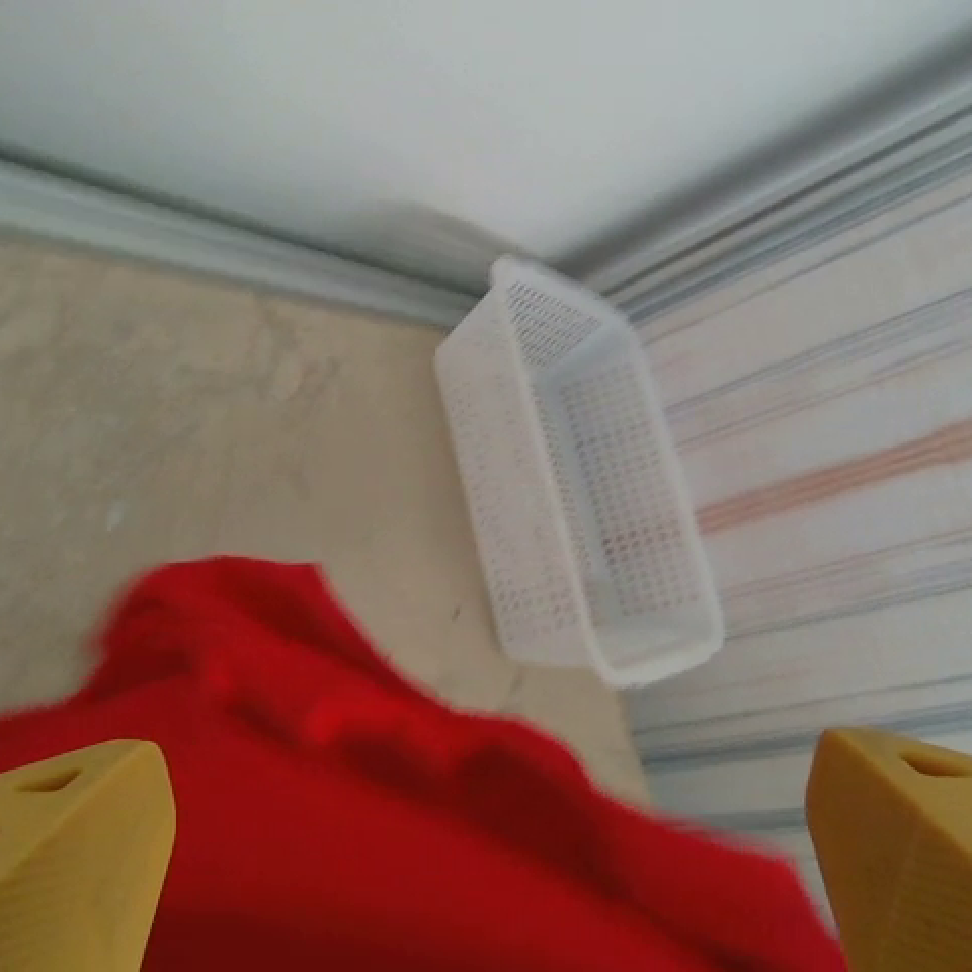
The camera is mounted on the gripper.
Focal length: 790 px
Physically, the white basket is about 35 centimeters in length.
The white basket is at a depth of 79 centimeters.
